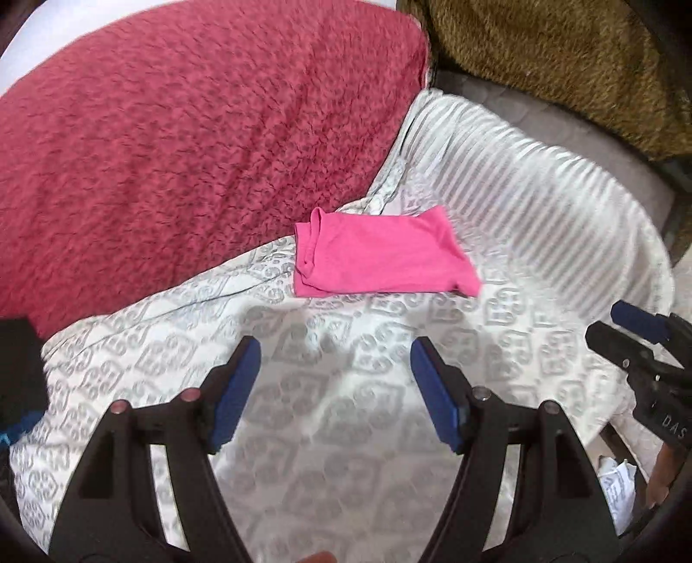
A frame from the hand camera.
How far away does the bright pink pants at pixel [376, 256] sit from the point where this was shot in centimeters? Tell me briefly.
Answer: Close to 41.5 cm.
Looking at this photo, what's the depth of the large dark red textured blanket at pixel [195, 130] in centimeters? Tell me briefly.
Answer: Depth: 30.1 cm.
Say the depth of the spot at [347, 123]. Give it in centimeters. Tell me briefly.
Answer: About 42.9 cm.
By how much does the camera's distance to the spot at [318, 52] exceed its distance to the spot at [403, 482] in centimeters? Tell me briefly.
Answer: Just about 12.6 cm.
